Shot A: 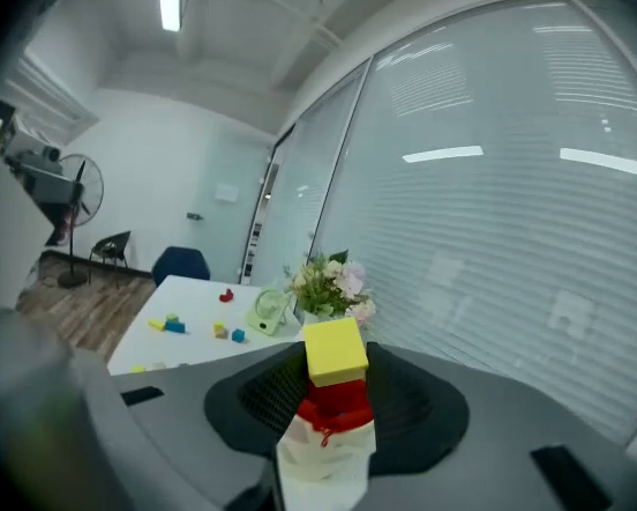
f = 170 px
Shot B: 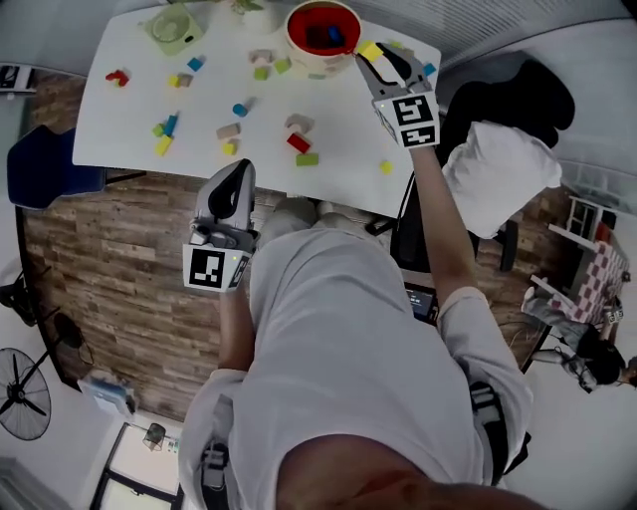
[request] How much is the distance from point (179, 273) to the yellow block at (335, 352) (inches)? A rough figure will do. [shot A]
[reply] roughly 61 inches
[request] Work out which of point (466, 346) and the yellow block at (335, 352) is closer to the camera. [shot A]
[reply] the yellow block at (335, 352)
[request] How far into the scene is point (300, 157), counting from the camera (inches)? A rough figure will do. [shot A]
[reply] roughly 49 inches
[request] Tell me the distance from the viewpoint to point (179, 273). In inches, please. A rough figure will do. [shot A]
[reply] roughly 47 inches
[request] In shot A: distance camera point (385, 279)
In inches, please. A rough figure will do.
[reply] roughly 18 inches
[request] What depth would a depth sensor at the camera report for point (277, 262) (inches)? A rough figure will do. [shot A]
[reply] roughly 46 inches
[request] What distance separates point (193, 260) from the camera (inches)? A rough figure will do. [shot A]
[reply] roughly 50 inches
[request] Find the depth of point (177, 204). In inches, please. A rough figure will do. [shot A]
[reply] roughly 79 inches
